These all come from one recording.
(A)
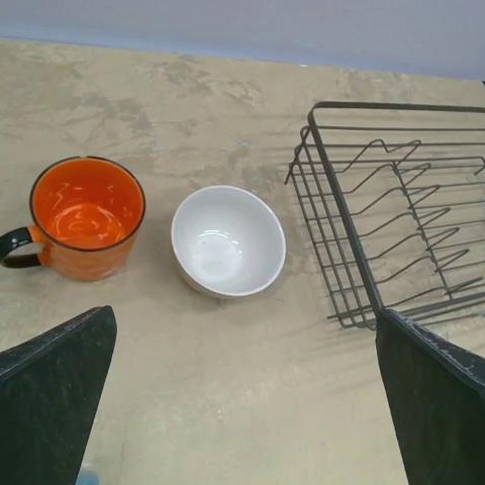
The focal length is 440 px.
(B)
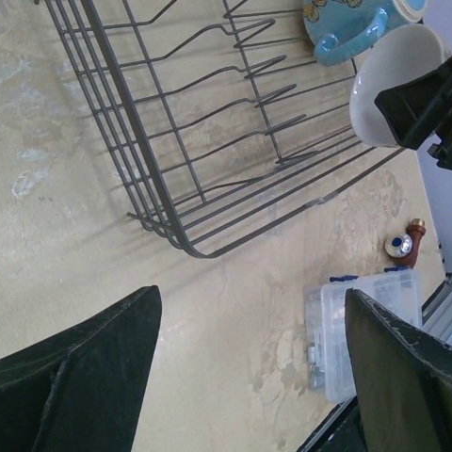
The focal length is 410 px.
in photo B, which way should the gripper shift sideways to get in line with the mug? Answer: right
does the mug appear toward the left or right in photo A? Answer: left
